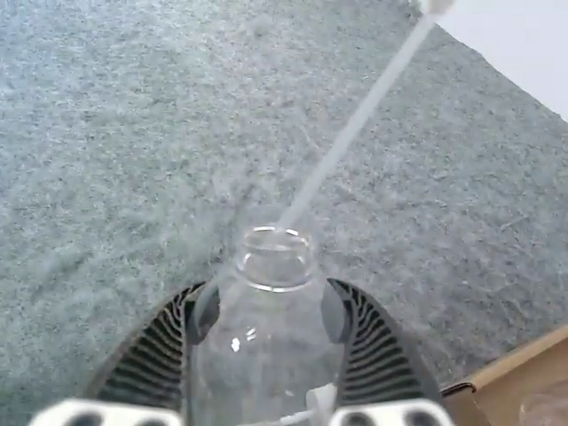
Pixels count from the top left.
Q: Am I right that the surface at column 154, row 227 is closer to the camera than the surface at column 367, row 156, or not?
A: Yes.
Q: What distance separates the surface at column 127, row 216 from the surface at column 359, row 401?
A: 20.0 cm.
Q: I'd like the distance from the camera to the surface at column 177, row 366.
A: 9.2 cm.
Q: depth from camera for the surface at column 230, row 138
A: 29.5 cm.
Q: How far away does the surface at column 127, row 216 sit from the point where this was shot?
A: 24.3 cm.
Q: How far does the surface at column 154, row 227 sit from the surface at column 380, row 176?
A: 16.5 cm.
Q: Report the depth value at the surface at column 359, row 401.
A: 8.3 cm.
Q: What is the distance between the camera and the surface at column 380, row 176?
A: 30.1 cm.
